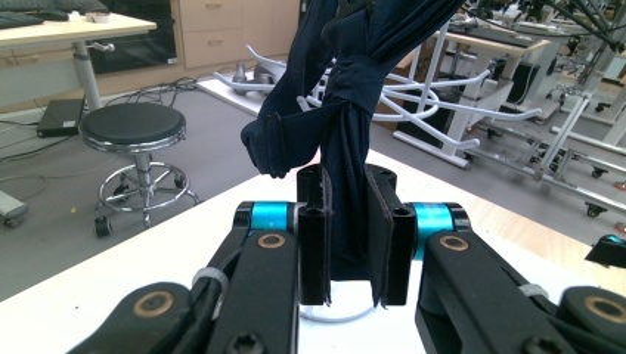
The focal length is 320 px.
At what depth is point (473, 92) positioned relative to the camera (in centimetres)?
182.9

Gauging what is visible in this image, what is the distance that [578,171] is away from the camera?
2063mm

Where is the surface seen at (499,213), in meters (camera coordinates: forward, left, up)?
(0.506, -0.296, -0.057)

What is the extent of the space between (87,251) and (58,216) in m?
0.259

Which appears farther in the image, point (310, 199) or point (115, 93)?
point (115, 93)

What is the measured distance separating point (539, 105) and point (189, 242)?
372.2 cm

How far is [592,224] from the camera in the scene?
1624mm

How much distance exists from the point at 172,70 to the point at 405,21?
9.314 feet

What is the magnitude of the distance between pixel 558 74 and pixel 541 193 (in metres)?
2.564

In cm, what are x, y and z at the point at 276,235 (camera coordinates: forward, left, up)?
(7.1, 0.8, -1.3)

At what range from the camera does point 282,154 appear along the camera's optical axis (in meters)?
0.099

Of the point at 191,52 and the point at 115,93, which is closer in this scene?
the point at 115,93

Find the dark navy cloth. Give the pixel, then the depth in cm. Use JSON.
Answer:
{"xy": [341, 96], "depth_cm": 8.8}

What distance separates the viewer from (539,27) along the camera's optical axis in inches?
70.52

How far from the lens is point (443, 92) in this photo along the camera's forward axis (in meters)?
2.152

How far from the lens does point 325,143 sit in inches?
3.66

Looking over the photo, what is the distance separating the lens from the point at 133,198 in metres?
1.316

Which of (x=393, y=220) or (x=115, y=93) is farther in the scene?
(x=115, y=93)
